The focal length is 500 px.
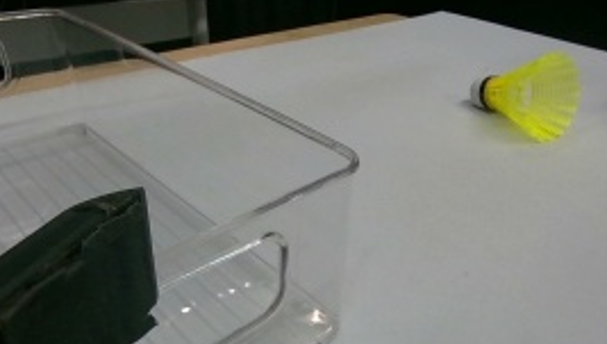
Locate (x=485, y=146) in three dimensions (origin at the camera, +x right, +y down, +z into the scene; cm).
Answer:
(13.1, -1.8, 34.5)

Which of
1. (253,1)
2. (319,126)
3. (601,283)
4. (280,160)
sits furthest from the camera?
(253,1)

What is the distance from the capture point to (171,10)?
1.763 m

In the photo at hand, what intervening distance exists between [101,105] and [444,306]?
9.46 inches

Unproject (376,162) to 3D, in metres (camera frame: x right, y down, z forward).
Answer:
(0.048, -0.006, 0.321)

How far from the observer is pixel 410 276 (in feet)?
0.745

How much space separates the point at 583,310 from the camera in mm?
208

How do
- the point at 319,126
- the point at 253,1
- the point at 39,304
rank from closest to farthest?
the point at 39,304
the point at 319,126
the point at 253,1

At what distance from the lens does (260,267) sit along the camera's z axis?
229mm

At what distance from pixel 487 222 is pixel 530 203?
0.039 m

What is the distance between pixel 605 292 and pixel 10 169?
12.91 inches

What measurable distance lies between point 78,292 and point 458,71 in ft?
1.560

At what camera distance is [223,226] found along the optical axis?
0.130 metres

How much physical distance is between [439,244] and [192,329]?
12.7cm

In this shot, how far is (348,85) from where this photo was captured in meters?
0.445

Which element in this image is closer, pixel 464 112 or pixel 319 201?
pixel 319 201

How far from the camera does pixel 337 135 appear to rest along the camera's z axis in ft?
1.166

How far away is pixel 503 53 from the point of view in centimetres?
55.3

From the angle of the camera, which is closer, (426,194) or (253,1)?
(426,194)

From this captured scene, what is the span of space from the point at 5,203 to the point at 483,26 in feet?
1.933

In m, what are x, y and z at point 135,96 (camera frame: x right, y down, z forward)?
(-0.090, -0.040, 0.278)

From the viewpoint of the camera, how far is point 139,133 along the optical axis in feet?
0.964

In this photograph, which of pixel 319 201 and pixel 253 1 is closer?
pixel 319 201
